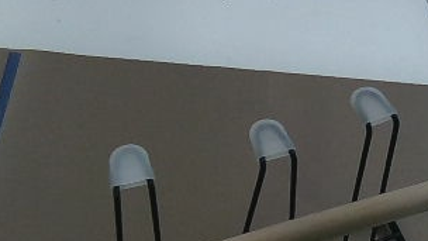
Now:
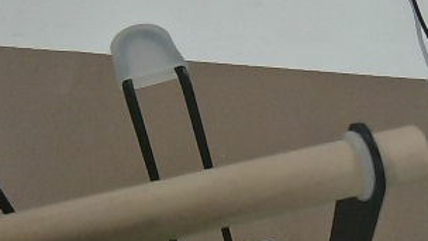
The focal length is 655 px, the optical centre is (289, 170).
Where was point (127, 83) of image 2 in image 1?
[369, 125]
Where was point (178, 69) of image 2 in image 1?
[393, 116]
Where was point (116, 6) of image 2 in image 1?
[203, 14]
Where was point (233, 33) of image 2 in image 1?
[298, 38]
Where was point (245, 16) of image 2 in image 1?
[306, 23]
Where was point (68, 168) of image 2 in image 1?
[232, 155]
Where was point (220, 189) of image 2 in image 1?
out of view
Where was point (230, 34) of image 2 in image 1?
[296, 39]
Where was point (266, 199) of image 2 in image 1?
out of view
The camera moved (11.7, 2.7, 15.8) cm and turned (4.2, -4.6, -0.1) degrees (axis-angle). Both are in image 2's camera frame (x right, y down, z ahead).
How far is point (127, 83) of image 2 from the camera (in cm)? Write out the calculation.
In image 1: (369, 125)
Lens distortion: small
Corrected for the turn = (369, 125) rotated by (-4.2, 4.6, 0.1) degrees = (423, 173)
Parallax in x = 423 − 127 = 296 px
Pixels from centre = 423 − 289 = 134 px
Depth = (focal length × move right − pixels from centre × move ahead) / parallax = (655 × 11.7 − 134 × 15.8) / 296 = (7663.5 − 2117.2) / 296 = 5546.3 / 296 = 18.7 cm
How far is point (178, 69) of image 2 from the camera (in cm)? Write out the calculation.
In image 1: (393, 116)
Lens distortion: small
Corrected for the turn = (393, 116) rotated by (-4.2, 4.6, 0.1) degrees = (447, 164)
Parallax in x = 447 − 178 = 269 px
Pixels from centre = 447 − 289 = 158 px
Depth = (focal length × move right − pixels from centre × move ahead) / parallax = (655 × 11.7 − 158 × 15.8) / 269 = (7663.5 − 2496.4) / 269 = 5167.1 / 269 = 19.2 cm
